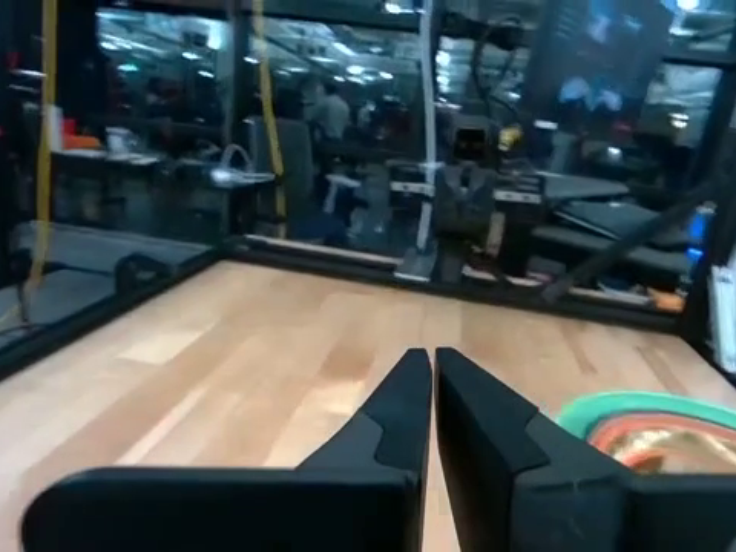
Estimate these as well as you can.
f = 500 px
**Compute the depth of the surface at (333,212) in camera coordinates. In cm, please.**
326.8 cm

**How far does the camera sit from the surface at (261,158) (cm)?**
232.7 cm

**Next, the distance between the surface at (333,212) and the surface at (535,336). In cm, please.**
270.1 cm

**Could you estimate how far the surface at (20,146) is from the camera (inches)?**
75.6 in

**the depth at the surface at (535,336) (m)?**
0.651 m

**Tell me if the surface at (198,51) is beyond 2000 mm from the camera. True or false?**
true

